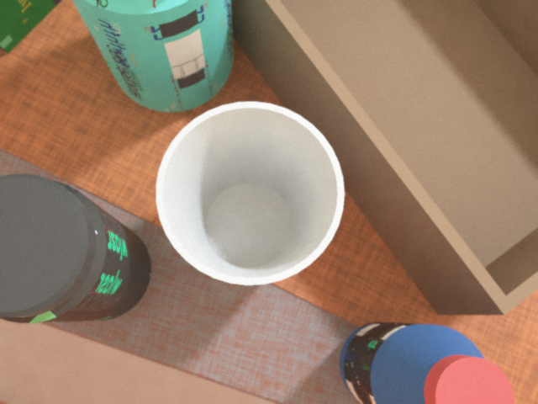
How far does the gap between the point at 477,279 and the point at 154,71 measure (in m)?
0.203

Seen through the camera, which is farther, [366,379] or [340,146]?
[340,146]

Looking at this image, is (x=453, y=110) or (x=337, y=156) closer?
(x=337, y=156)

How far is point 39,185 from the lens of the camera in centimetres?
21.0

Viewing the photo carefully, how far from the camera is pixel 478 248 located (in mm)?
349

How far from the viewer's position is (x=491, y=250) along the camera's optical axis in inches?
13.73

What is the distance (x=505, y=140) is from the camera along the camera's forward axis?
1.199ft

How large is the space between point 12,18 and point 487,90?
1.073 ft

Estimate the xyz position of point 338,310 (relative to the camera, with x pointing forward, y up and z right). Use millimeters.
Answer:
(339, -70, 45)

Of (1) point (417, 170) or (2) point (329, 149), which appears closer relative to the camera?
(2) point (329, 149)

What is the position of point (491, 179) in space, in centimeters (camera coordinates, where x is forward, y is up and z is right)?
(35.9, 1.5, 15.1)

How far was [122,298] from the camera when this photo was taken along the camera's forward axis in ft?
0.928

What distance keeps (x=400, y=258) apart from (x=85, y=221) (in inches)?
8.13

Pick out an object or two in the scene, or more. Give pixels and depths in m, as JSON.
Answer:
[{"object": "jar", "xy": [65, 255], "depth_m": 0.204}]

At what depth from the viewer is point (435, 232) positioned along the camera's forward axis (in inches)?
10.54

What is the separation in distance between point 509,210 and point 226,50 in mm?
215

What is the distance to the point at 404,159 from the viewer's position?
0.359 meters

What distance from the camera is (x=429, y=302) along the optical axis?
34.1cm
